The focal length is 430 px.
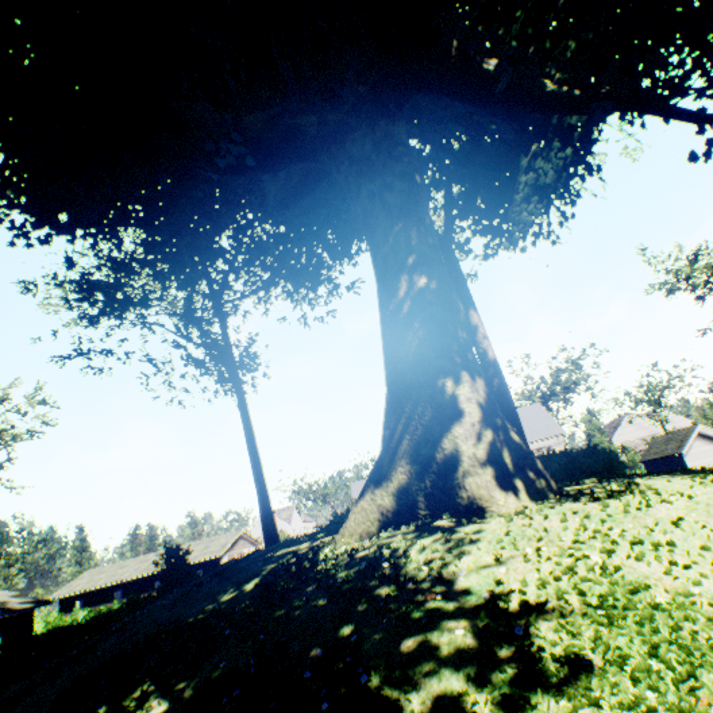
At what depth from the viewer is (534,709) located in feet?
11.9

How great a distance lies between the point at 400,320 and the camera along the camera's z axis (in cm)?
936

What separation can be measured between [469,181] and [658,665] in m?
16.2

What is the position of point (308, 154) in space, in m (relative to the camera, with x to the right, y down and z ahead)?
(-1.33, -5.62, 11.97)

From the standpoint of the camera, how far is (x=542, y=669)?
3.91 metres

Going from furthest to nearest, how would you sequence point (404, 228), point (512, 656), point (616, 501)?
point (404, 228), point (616, 501), point (512, 656)

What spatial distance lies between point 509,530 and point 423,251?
6001 millimetres

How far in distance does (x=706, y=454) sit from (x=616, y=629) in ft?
177

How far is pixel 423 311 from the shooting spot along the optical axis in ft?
30.3

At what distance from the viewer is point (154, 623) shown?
33.2 feet

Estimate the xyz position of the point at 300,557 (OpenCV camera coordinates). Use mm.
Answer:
(-1202, 4302, 9280)

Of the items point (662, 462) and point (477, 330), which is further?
point (662, 462)

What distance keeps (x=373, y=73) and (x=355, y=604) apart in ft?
38.0

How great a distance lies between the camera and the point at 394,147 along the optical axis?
1085 cm

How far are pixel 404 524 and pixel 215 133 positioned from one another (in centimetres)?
1115

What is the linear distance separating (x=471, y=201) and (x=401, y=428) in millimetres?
9589

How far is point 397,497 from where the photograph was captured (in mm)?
8618

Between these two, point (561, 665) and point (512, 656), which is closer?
point (561, 665)

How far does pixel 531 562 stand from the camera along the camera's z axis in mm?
5612

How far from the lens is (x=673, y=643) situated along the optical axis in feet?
12.1

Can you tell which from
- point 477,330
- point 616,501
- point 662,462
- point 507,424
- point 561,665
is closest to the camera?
point 561,665

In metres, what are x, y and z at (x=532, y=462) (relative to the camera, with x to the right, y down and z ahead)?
(3.57, 2.14, 8.81)

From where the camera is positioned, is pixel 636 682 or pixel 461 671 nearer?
pixel 636 682
